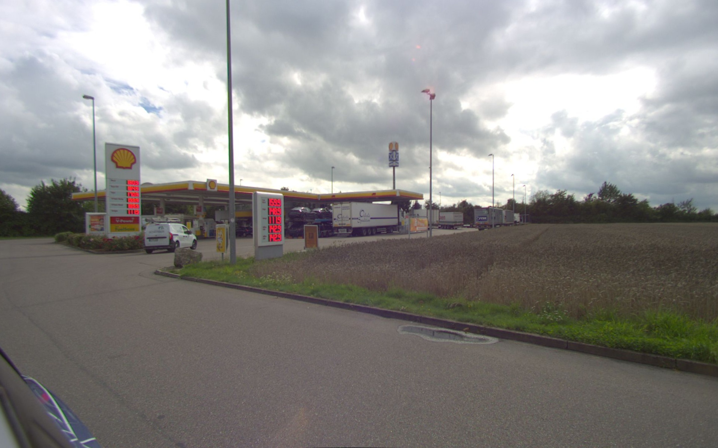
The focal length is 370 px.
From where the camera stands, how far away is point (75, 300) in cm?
764

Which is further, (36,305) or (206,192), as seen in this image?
(206,192)

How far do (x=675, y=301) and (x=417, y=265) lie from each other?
19.5ft

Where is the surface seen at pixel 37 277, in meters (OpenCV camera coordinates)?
(-9.75, 1.64, 11.53)

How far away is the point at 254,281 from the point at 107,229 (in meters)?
27.3

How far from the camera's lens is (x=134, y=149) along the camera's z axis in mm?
26282

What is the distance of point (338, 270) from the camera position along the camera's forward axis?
9299 millimetres

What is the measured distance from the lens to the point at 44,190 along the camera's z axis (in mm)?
62188

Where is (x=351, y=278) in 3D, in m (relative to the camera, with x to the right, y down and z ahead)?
(-0.05, 1.32, 9.12)

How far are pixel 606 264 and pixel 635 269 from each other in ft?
3.40

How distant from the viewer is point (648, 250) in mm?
9873

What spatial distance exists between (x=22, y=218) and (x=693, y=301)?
79.8 m

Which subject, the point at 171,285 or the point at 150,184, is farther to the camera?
the point at 150,184

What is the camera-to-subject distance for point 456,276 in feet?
26.0

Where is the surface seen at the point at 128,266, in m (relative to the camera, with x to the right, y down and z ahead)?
(-8.86, 1.68, 14.71)

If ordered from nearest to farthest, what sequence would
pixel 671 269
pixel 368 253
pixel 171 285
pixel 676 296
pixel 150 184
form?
pixel 676 296 → pixel 671 269 → pixel 171 285 → pixel 368 253 → pixel 150 184

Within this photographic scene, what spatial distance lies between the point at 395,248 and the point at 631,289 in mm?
8844

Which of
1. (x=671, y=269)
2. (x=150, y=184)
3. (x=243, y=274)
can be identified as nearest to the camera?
(x=671, y=269)

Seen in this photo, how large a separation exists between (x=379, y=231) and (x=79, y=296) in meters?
43.7

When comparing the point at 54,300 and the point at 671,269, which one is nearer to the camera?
the point at 671,269

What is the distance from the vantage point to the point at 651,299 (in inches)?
207

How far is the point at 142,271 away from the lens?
42.7ft

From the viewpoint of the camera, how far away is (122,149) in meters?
25.7
